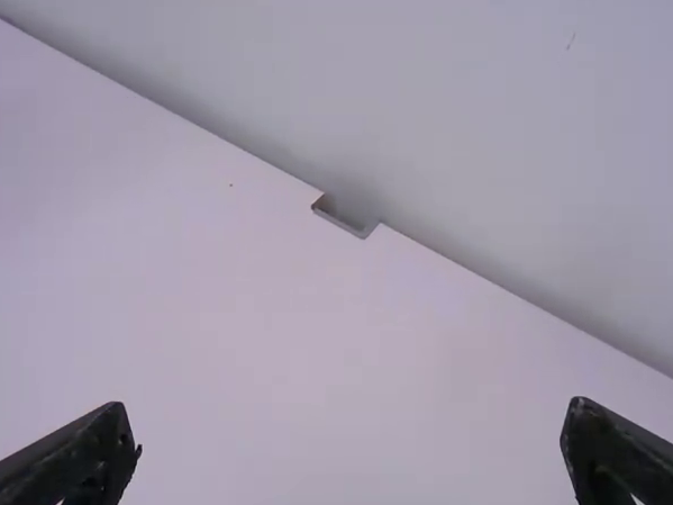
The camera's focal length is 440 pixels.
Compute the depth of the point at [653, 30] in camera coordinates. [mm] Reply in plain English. The depth of the point at [653, 30] is 257 millimetres.
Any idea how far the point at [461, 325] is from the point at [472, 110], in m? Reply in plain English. The straight-line distance between the point at [461, 325] and the point at [472, 110] is 0.173 metres.
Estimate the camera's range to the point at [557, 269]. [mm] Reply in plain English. From the lens, the point at [557, 269] is about 383 millimetres away.
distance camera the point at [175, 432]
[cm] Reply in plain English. The range from the camera to the point at [175, 432] is 28.3 centimetres.
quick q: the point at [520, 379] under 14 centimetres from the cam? no
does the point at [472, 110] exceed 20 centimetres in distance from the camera yes
